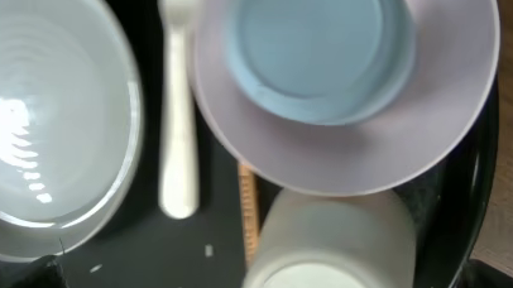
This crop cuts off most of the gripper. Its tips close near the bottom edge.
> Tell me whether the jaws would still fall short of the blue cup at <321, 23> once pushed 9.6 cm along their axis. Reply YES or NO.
NO.
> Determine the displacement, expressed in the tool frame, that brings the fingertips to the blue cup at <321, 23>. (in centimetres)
right by 1.9 / up by 4.8 / forward by 5.7
